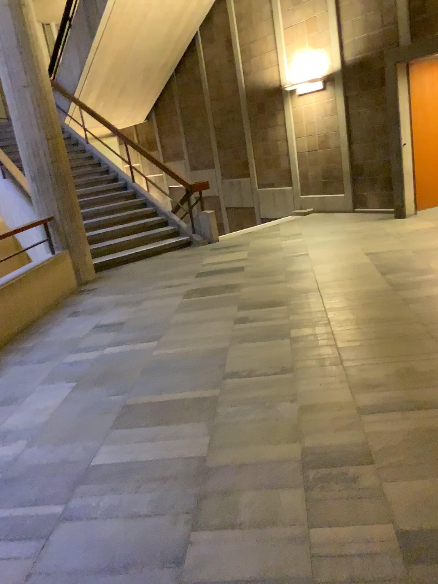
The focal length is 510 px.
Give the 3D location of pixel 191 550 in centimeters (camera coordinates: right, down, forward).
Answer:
(-10, 95, 188)

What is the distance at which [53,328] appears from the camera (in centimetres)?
491

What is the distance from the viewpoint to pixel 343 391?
2.85 meters

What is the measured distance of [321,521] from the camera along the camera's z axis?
192cm

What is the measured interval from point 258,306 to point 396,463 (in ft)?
8.07

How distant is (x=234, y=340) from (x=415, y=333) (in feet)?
4.17

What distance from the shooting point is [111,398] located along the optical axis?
3.24 m

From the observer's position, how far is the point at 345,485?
2095 mm

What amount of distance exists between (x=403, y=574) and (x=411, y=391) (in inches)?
47.6

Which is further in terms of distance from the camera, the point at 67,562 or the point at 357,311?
the point at 357,311

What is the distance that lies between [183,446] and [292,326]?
1.64 metres

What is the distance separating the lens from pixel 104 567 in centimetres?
189

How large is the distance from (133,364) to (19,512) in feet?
5.03

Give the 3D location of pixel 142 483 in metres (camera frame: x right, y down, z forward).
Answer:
(-0.35, 0.87, 2.33)

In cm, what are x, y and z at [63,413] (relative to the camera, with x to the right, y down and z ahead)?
(-96, 75, 315)

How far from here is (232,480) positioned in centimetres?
225

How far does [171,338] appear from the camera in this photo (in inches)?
162

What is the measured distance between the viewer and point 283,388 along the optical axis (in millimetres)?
2997

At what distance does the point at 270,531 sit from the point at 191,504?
38 centimetres
